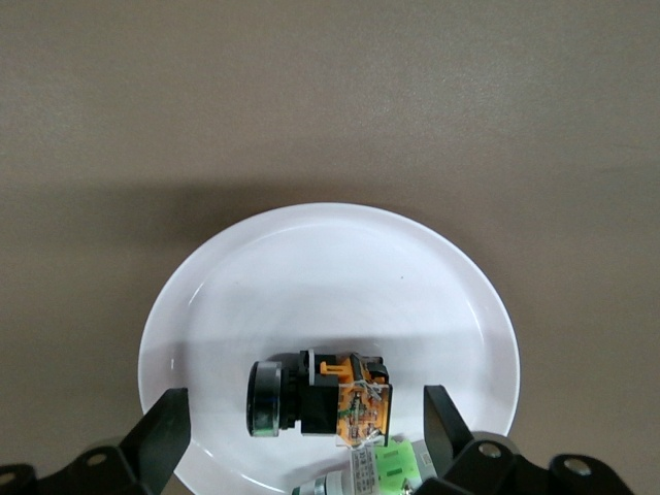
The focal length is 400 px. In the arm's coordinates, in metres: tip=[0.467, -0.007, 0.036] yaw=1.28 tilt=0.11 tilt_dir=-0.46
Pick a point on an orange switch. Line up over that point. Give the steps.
Orange switch: pixel (321, 396)
Where the gripper would land: (308, 369)
Offset right in the picture ≈ 0.006 m
Offset up in the picture ≈ -0.010 m
Picture right, in the arm's axes = (cos(yaw), sin(yaw)) = (cos(1.28), sin(1.28)) = (0.287, 0.958)
Picture up, in the arm's axes = (-sin(yaw), cos(yaw)) = (-0.958, 0.287)
Move = offset right × picture right + offset up × picture up = 0.006 × (0.287, 0.958) + (-0.010) × (-0.958, 0.287) = (0.011, 0.003) m
Target = tip + move = (0.467, -0.007) + (0.011, 0.003) = (0.478, -0.004) m
Length of the move = √(0.011² + 0.003²) = 0.011 m
Lined up before the move (within 0.02 m)? 0.011 < 0.02, so yes
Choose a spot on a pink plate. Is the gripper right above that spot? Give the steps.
Pink plate: pixel (310, 268)
Where the gripper would land: (308, 369)
Offset right in the picture ≈ 0.001 m
Offset up in the picture ≈ 0.042 m
Picture right, in the arm's axes = (cos(yaw), sin(yaw)) = (cos(1.28), sin(1.28)) = (0.287, 0.958)
Picture up, in the arm's axes = (-sin(yaw), cos(yaw)) = (-0.958, 0.287)
Move = offset right × picture right + offset up × picture up = 0.001 × (0.287, 0.958) + 0.042 × (-0.958, 0.287) = (-0.040, 0.013) m
Target = tip + move = (0.467, -0.007) + (-0.040, 0.013) = (0.427, 0.006) m
Length of the move = √((-0.040)² + 0.013²) = 0.042 m
Lined up (within 0.02 m)? 0.042 ≥ 0.02, so no
